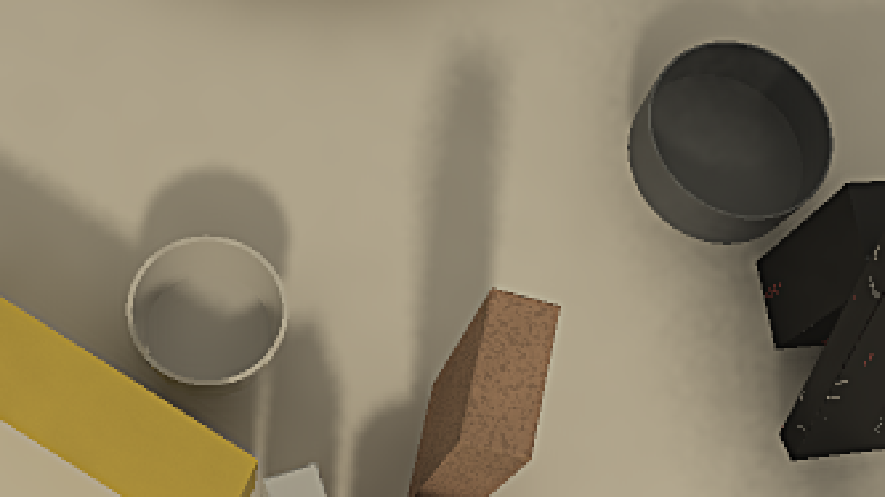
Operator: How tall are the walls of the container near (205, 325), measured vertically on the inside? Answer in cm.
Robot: ~2.5 centimetres
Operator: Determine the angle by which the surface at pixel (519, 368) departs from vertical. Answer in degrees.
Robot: ~90°
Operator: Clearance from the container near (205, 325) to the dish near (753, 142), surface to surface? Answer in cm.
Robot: ~15.1 centimetres
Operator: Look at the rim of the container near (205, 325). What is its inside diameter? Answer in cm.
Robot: ~4.9 centimetres
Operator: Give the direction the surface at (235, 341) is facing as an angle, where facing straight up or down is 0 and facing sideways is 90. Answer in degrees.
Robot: ~0°
